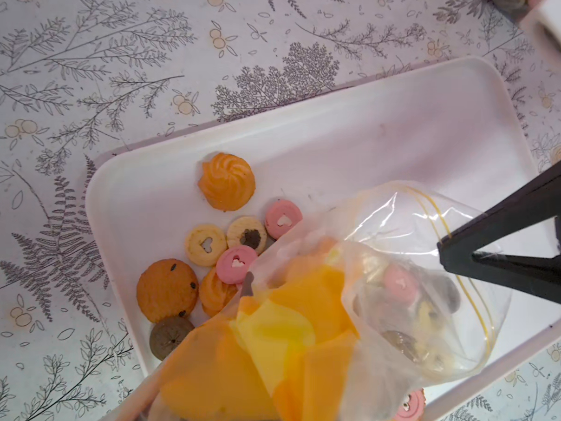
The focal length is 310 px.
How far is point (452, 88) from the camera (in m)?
0.31
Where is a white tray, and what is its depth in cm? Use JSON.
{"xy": [427, 125], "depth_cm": 29.3}
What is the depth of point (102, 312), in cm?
21.9
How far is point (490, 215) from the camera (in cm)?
15.2
